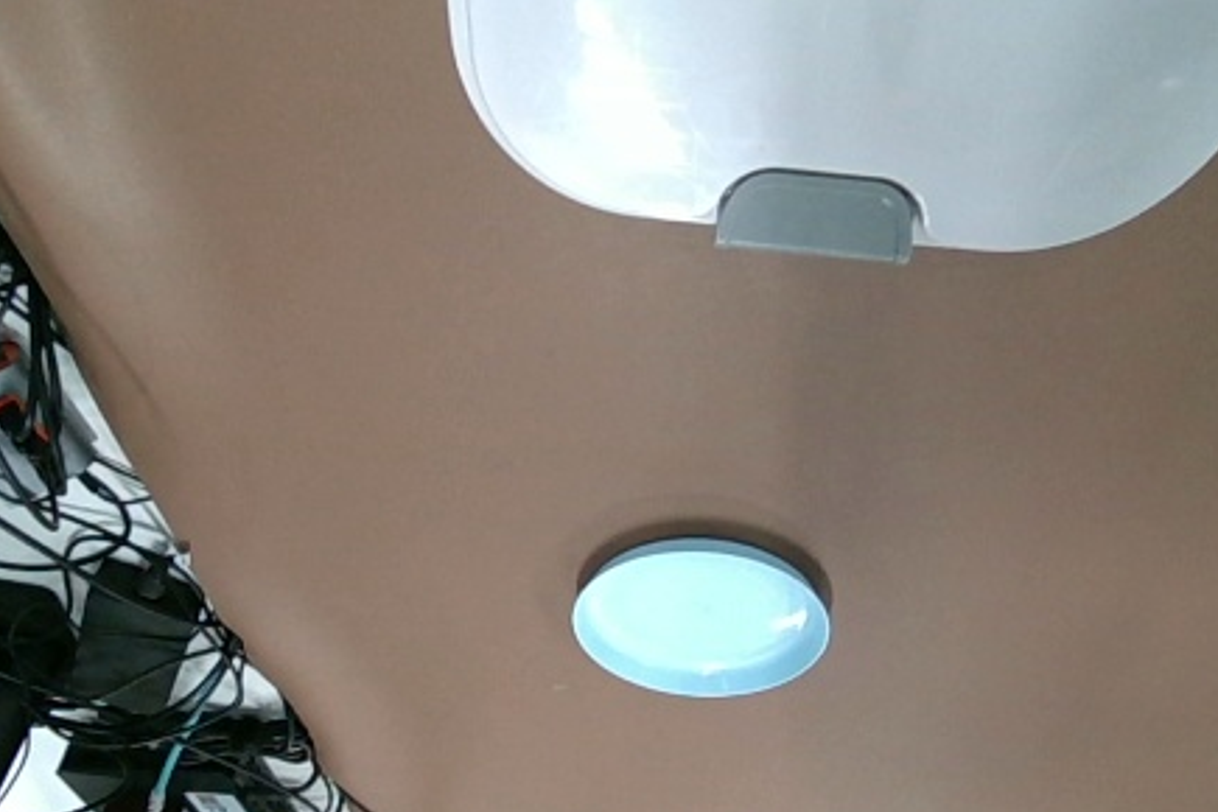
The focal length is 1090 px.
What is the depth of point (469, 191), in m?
0.53
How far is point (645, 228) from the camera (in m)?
0.54
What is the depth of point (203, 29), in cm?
47.7
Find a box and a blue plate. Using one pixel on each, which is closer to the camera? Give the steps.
Box: pixel (914, 29), depth: about 29.8 cm
Blue plate: pixel (701, 614), depth: about 77.9 cm
Compare the depths: 29.8 < 77.9
Closer to the camera: box
